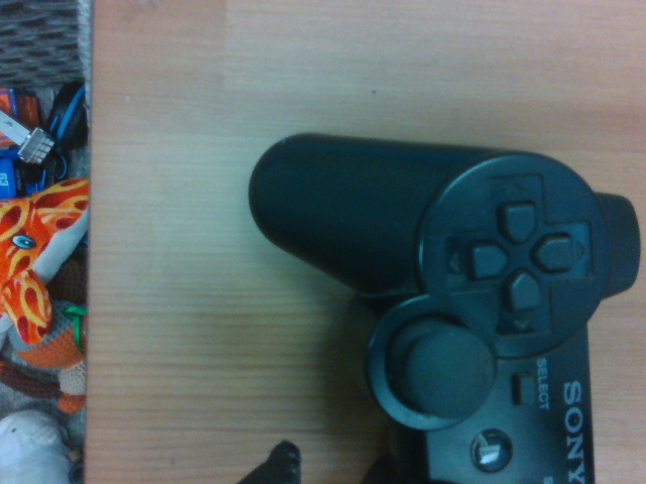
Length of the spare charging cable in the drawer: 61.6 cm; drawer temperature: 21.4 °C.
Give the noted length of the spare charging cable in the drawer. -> 61.6 cm
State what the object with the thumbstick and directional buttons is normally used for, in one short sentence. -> It is normally used for controlling video games.
Does the spot at (612, 157) appear closer to the camera than the spot at (556, 280) in this picture? Write 1 for yes and 0 for no. -> 0
Let me know the depth of the gamepad at (444, 304). [m] Digits only. -> 0.130
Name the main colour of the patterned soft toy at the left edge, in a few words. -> Orange with yellow markings
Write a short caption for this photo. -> Black Sony game controller on a wooden surface
